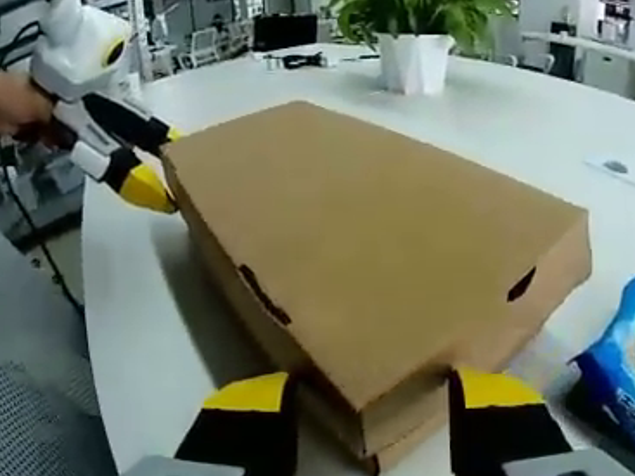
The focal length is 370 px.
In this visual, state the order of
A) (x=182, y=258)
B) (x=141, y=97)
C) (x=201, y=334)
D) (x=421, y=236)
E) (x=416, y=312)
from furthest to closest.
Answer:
(x=141, y=97) → (x=182, y=258) → (x=201, y=334) → (x=421, y=236) → (x=416, y=312)

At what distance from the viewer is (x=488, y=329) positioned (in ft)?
0.397

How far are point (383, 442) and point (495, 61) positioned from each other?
3200 millimetres

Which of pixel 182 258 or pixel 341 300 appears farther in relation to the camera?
pixel 182 258

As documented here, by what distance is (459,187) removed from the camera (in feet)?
0.594

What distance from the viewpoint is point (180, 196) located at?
0.240 meters

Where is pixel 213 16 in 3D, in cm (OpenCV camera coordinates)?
(-212.4, -410.4, 581.2)

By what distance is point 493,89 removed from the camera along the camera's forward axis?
0.716 metres

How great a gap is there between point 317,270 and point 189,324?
6.07 inches

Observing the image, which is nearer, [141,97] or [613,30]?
[141,97]

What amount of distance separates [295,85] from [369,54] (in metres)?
0.495

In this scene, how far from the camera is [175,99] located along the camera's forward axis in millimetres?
931

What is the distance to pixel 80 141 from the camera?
0.227 meters

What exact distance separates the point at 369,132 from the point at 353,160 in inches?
1.75

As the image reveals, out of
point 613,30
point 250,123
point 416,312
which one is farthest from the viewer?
point 613,30

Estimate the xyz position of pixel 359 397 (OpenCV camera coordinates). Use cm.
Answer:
(1.1, 4.7, 10.0)

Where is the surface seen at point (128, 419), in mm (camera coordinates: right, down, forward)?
(-125, 116, 191)

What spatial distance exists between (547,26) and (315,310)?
5826 millimetres

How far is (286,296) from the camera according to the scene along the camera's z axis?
13.9cm

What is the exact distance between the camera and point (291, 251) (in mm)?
160

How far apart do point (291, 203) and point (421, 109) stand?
0.505 meters

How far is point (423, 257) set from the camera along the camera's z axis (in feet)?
0.474

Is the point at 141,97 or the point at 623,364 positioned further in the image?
the point at 141,97
